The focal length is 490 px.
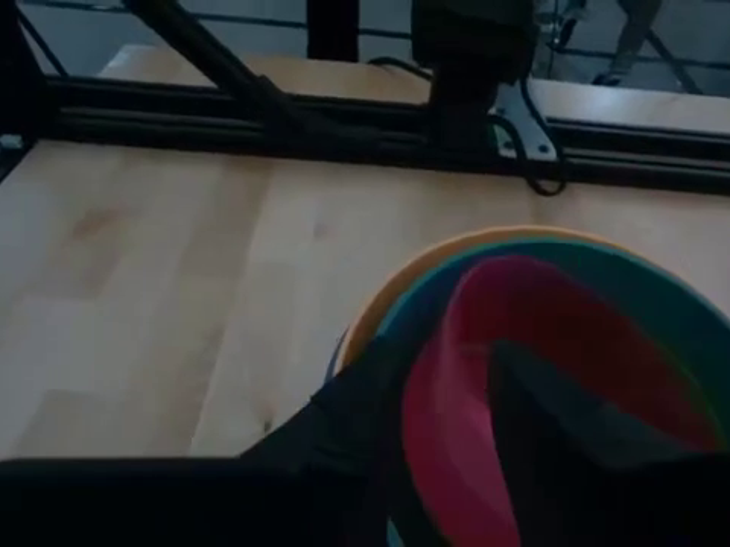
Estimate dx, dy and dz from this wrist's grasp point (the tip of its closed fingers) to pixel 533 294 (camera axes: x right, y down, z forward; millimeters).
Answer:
(52, -11, 89)

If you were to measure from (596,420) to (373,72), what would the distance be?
532mm

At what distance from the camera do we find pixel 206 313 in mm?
322

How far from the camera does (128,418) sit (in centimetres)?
27.3

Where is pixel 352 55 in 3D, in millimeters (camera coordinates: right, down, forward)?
(-18, -323, 729)

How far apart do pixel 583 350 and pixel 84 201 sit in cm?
37.3

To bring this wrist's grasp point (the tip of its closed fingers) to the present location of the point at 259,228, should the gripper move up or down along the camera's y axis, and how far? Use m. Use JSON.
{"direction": "up", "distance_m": 0.053}

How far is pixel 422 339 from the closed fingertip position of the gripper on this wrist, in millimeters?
80

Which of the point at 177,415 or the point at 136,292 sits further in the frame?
the point at 136,292

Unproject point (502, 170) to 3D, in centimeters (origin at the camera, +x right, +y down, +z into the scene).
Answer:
(12.2, -9.0, 42.8)

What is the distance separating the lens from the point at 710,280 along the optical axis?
0.36 m

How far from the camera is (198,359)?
29.9 cm

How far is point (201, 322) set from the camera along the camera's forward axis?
1.039 ft

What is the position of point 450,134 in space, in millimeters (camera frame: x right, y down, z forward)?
(74, -119, 417)

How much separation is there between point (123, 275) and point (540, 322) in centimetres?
27.6

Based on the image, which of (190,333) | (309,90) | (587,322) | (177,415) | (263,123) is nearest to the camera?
(587,322)

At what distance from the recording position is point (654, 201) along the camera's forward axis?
1.371 feet

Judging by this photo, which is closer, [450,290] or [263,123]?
[450,290]

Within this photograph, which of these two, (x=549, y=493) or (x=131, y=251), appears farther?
(x=131, y=251)

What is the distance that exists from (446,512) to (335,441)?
4.00 inches

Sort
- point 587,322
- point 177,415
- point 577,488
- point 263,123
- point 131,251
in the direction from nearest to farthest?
point 577,488 → point 587,322 → point 177,415 → point 131,251 → point 263,123

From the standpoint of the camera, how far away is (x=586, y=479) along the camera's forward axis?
0.192 feet

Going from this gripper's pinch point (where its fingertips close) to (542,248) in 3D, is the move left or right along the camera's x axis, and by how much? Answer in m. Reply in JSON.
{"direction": "right", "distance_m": 0.058}

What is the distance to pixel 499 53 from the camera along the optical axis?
0.35 m

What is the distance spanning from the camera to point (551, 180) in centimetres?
42.9

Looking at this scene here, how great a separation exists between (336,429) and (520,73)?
0.38m

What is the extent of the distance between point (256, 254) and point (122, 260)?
3.60 inches
